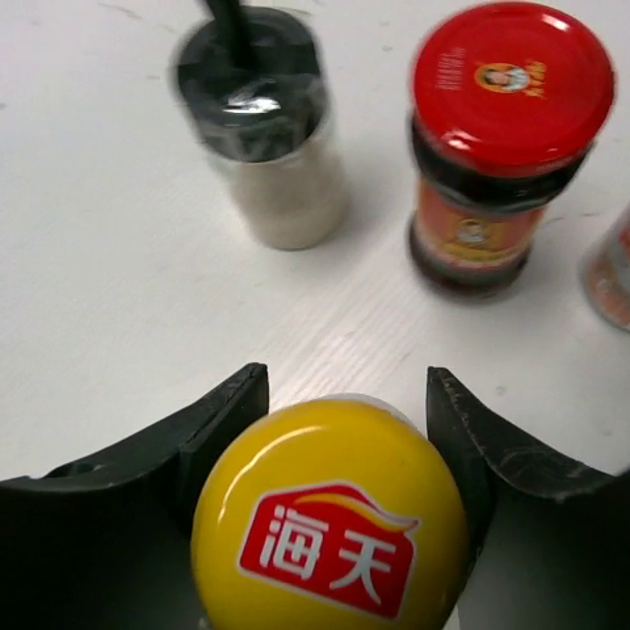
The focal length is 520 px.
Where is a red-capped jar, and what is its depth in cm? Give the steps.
Pixel: (513, 78)
Opposite edges: (414, 102), (567, 183)
Size in the image = √((567 - 414)² + (183 - 102)²) = 173 px
Physical size ≈ 5.8 cm
Distance from the camera = focal length · physical size / size in the image = 520 · 5.8 / 173 = 17.4 cm
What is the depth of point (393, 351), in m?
0.276
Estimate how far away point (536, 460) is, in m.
0.081
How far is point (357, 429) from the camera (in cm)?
8.3
